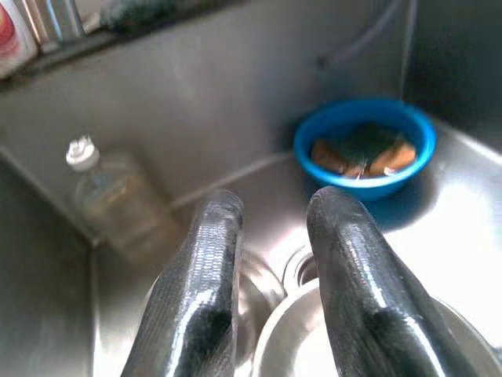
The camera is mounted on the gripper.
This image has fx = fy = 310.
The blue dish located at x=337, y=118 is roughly 160mm across.
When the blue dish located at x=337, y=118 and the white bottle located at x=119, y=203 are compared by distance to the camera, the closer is the white bottle.
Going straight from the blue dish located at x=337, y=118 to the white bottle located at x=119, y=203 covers 292mm.
